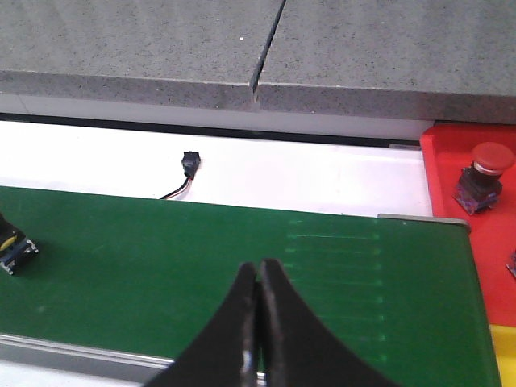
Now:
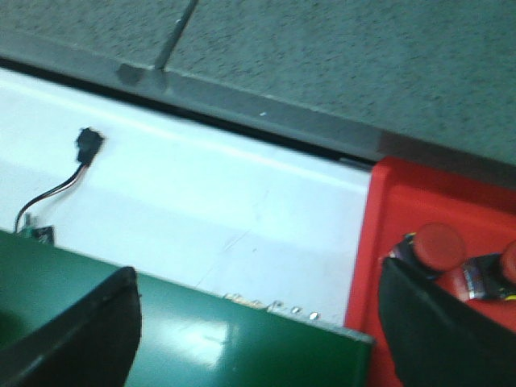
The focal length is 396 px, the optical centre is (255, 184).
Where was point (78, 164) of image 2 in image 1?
[186, 177]
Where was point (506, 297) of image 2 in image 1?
out of view
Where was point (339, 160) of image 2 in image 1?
[388, 147]
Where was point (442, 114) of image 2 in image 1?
[464, 79]
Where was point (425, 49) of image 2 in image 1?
[436, 49]
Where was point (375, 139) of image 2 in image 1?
[418, 105]
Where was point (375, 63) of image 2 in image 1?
[405, 60]
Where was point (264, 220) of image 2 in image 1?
[345, 189]
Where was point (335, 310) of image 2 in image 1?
hidden
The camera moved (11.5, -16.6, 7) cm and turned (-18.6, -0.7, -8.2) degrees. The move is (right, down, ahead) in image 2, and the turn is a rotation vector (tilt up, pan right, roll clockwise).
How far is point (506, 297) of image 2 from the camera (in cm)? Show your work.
Match in image 1: out of view, so can't triangulate
Depth ~ 32.2 cm
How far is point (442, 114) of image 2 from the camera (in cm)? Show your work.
Match in image 1: (464, 79)
Lens distortion: small
With the camera's turn undone = (464, 79) rotated by (18.6, 0.7, 8.2) degrees = (526, -40)
Parallax in y = -40 - 114 = -154 px
Pixels from centre = -40 - 184 = -224 px
Depth = (focal length * move down - pixels from centre * move ahead) / parallax = (396 * (-16.6) - (-224) * 7) / (-154) = (-6573.6 - (-1568)) / (-154) = -5005.6 / (-154) = 32.5 cm
